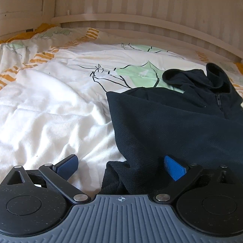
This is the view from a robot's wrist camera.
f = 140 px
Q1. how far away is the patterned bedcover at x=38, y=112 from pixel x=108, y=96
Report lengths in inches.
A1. about 4.2 inches

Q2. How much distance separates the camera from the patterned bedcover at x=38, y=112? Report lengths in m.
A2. about 0.177 metres

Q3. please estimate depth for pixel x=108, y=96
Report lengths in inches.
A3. about 7.8 inches

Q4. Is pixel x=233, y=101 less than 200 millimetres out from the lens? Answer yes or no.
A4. no

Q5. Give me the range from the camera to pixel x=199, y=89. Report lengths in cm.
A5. about 26.7 centimetres

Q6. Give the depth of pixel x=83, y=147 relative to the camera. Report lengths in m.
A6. about 0.141 metres

